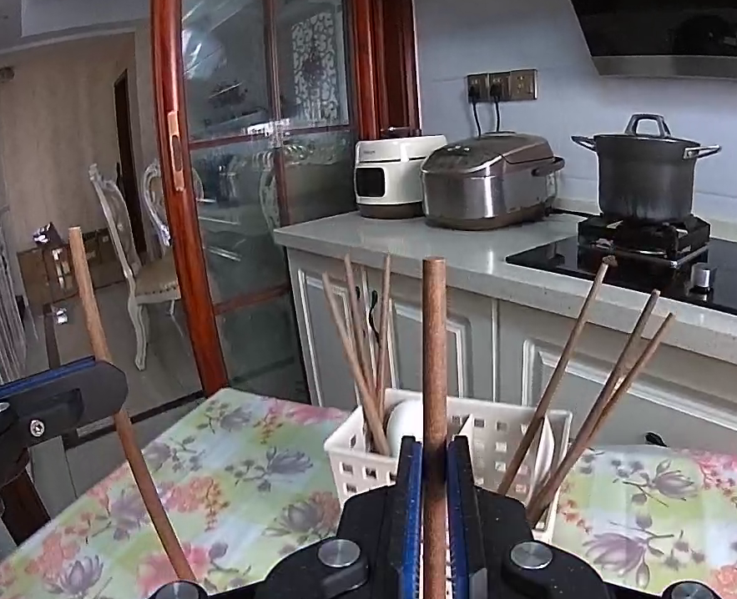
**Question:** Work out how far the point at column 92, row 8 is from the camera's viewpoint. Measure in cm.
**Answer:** Roughly 373.1 cm.

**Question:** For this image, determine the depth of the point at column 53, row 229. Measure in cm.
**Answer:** Close to 491.5 cm.

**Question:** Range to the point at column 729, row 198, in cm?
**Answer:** Looks like 94.7 cm.

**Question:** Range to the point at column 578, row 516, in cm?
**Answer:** Around 41.1 cm.

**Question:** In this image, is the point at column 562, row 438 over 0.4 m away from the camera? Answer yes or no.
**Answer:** No

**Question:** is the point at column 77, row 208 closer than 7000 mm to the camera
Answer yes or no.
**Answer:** Yes

